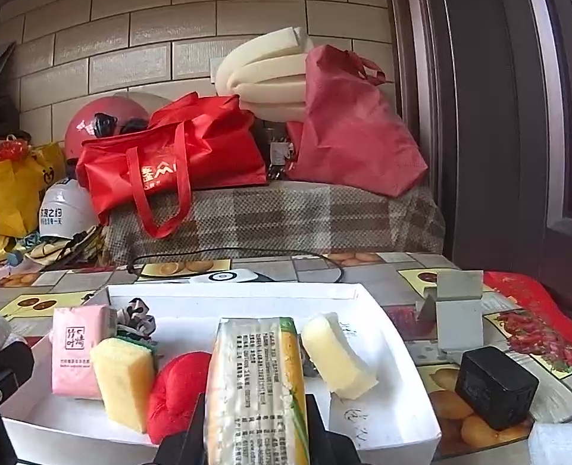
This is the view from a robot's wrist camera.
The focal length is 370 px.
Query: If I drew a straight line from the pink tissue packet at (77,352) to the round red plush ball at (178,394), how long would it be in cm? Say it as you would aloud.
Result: eleven centimetres
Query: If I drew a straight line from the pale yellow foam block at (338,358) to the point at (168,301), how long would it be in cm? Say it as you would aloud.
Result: twenty-three centimetres
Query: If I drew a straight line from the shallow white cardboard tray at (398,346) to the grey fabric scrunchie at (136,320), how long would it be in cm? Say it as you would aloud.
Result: twenty-two centimetres
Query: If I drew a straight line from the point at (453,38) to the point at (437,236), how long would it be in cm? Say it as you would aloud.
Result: forty-six centimetres
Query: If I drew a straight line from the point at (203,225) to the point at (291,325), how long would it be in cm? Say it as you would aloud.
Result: sixty-five centimetres
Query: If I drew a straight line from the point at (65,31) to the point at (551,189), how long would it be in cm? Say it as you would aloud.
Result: one hundred forty-two centimetres
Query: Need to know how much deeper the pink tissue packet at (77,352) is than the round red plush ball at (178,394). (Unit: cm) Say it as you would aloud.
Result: five centimetres
